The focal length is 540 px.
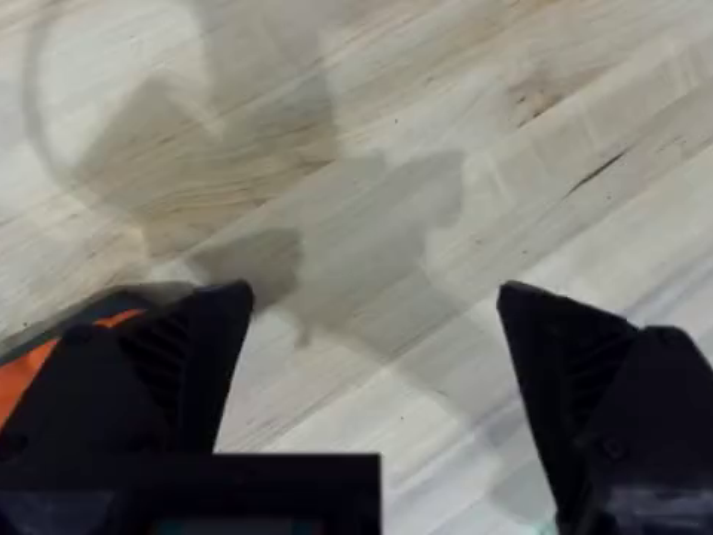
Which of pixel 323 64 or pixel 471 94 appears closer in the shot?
pixel 323 64

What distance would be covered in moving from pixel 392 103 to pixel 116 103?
151mm

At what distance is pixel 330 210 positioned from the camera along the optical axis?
0.329 m

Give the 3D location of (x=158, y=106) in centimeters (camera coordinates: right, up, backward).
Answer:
(-10.5, 8.6, -28.9)

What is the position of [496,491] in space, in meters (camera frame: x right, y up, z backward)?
(0.110, -0.175, -0.424)

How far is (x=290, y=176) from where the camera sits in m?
0.317

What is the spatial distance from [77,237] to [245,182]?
0.308 ft

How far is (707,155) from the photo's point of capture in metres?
0.392

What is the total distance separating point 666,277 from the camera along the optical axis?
41.2 cm

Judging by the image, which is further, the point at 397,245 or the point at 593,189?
the point at 593,189

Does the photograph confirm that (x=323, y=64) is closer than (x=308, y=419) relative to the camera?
Yes

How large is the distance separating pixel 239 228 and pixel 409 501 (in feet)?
0.786

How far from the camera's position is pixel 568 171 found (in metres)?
0.365

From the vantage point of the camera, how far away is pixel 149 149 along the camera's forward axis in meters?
0.294

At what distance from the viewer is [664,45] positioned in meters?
0.359

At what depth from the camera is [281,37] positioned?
11.65 inches

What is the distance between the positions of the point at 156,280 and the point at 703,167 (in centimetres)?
38.8

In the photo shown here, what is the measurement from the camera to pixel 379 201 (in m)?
0.336

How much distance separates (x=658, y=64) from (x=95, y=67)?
13.76 inches

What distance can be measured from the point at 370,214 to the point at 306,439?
0.157 m

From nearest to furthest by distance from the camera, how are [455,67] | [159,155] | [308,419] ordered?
[159,155] → [455,67] → [308,419]

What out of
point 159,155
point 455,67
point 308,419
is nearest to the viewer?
point 159,155

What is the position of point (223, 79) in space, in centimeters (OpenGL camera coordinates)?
(-7.2, 10.2, -29.4)
